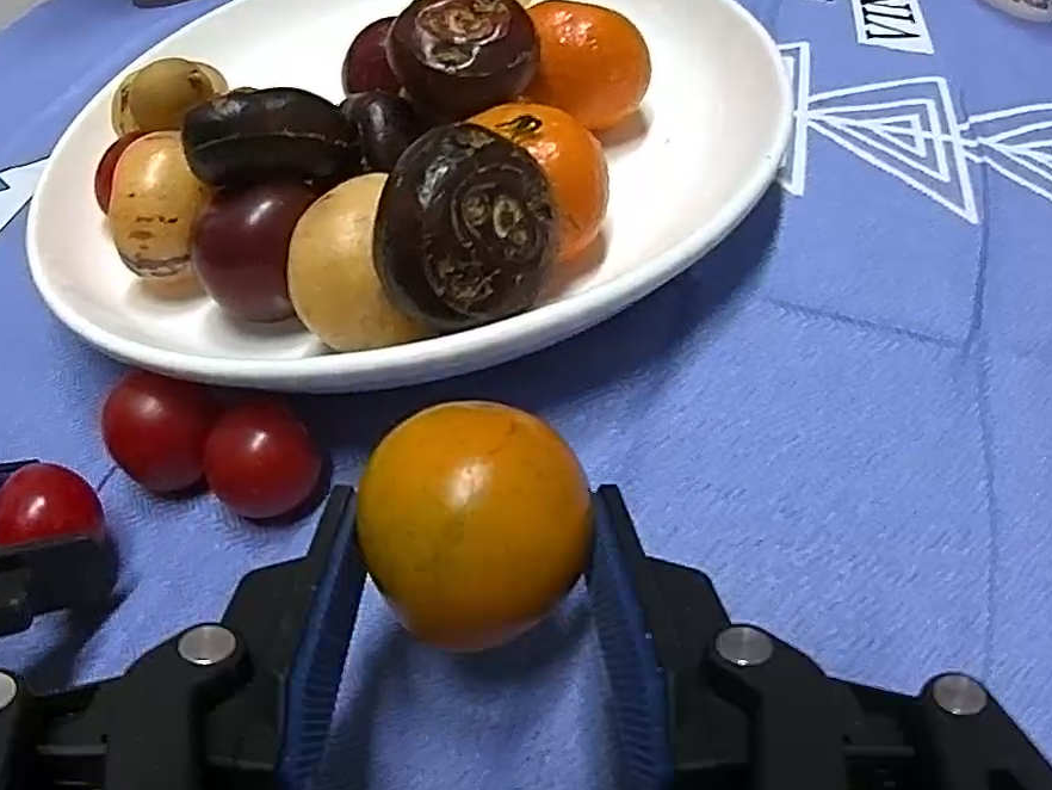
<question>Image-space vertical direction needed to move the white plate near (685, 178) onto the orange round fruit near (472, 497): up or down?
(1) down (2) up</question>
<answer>1</answer>
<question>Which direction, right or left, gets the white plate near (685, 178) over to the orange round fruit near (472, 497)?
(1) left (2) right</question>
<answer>1</answer>
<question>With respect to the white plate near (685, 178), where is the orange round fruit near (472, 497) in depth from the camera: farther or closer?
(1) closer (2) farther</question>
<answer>1</answer>
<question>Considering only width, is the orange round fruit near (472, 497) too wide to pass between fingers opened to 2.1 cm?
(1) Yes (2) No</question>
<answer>1</answer>
